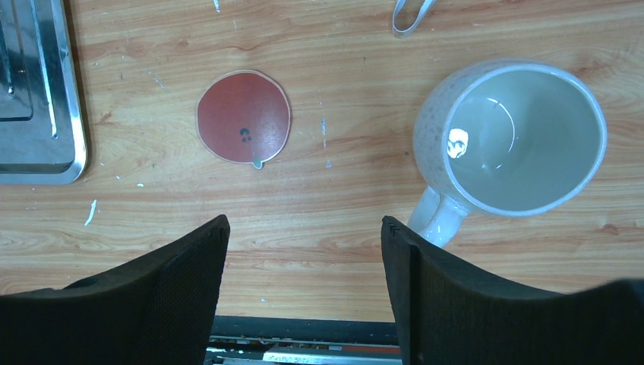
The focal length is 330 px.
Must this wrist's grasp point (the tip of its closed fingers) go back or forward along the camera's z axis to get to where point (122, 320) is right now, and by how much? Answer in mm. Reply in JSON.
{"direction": "back", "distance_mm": 81}

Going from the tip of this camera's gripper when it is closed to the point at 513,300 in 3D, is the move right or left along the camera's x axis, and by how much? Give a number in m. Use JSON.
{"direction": "right", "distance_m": 0.035}

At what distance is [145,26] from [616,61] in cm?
37.1

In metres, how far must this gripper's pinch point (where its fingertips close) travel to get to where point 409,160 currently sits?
0.145

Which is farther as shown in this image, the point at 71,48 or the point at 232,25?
the point at 71,48

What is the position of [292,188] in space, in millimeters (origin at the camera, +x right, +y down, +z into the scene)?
(-23, 7, 289)

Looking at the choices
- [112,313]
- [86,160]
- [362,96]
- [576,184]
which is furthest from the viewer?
[86,160]

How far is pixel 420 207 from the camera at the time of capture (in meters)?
0.235

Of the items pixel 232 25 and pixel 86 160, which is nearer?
pixel 232 25

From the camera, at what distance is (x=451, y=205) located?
18.9 centimetres

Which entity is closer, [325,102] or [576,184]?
[576,184]

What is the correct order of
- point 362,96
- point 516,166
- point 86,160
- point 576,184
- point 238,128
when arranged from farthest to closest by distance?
point 86,160 > point 238,128 > point 362,96 > point 516,166 > point 576,184

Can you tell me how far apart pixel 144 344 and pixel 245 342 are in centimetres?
29.4

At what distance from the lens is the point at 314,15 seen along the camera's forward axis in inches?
10.19

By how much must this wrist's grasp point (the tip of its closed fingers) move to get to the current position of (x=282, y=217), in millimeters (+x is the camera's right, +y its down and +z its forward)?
(-27, 14, 146)

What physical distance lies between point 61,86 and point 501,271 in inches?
17.13

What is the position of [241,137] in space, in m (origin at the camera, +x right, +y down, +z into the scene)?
(-0.069, -0.038, 0.289)

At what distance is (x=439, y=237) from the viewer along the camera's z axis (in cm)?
18.9

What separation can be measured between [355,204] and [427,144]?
10.6cm

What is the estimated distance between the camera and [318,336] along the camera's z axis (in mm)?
320

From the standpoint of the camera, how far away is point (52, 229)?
1.154 feet

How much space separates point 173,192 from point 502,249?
29.6 cm

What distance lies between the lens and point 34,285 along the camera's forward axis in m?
0.371

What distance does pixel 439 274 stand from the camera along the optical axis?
0.081 meters

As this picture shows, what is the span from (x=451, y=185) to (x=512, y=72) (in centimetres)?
6.8

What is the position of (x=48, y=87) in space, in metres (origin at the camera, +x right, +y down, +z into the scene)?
(-0.266, -0.091, 0.318)

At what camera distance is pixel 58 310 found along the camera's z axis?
0.168ft
